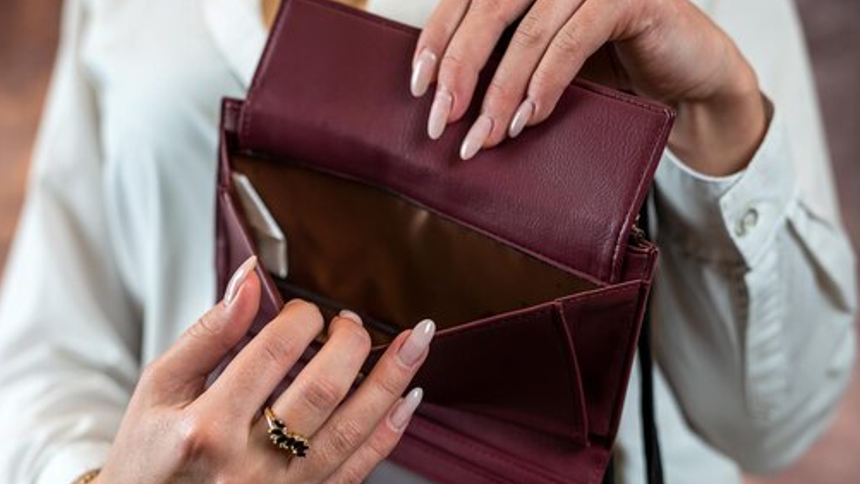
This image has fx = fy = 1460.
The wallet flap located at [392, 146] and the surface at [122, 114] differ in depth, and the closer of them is the wallet flap located at [392, 146].
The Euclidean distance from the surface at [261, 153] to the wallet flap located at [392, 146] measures 7 centimetres.
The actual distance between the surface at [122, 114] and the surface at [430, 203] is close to 23 centimetres.
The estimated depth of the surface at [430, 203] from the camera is 66 centimetres.
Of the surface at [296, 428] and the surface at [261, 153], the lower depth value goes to the surface at [296, 428].
